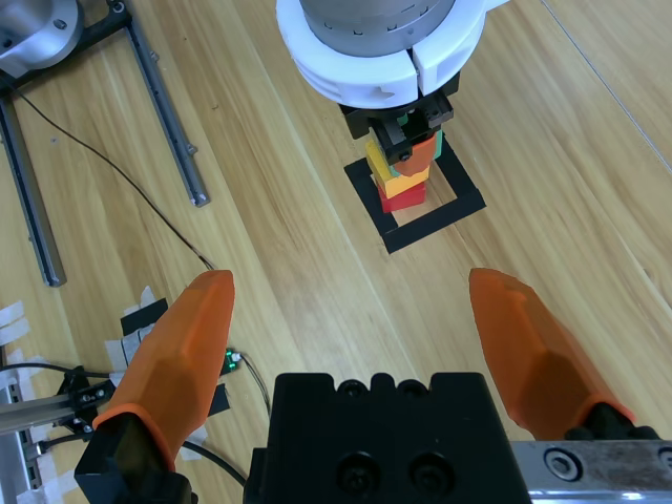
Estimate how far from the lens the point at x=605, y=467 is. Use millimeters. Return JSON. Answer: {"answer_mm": 72}
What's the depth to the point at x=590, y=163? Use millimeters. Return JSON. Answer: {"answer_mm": 378}
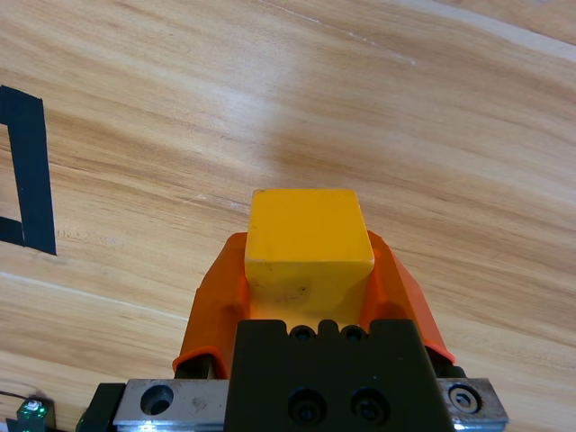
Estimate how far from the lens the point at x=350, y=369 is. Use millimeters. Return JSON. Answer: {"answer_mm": 71}
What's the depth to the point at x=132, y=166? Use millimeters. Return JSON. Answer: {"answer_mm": 190}
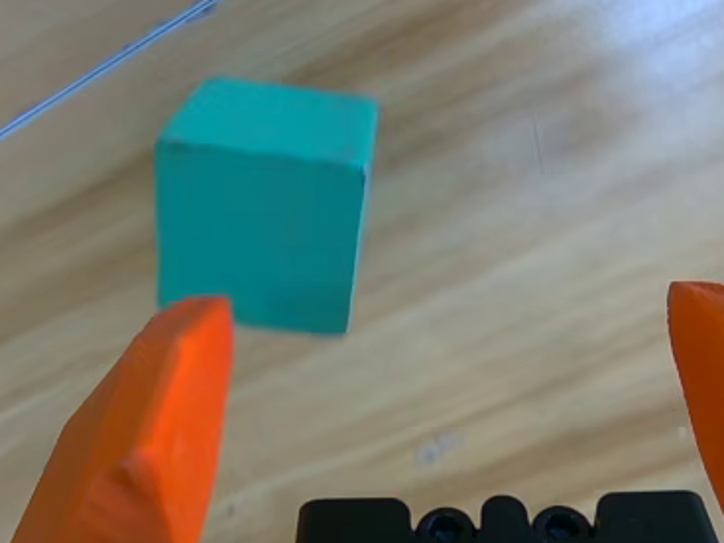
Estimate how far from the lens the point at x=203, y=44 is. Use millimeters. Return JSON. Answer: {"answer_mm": 176}
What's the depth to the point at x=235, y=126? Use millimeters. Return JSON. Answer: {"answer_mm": 154}
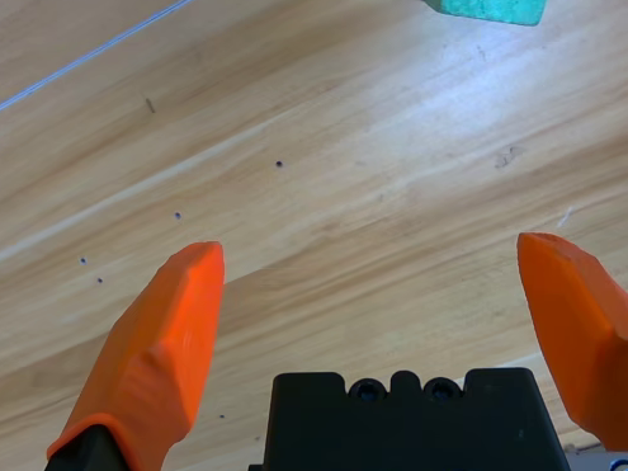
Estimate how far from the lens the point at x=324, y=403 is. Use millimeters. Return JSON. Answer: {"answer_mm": 76}
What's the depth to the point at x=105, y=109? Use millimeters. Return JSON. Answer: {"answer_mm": 258}
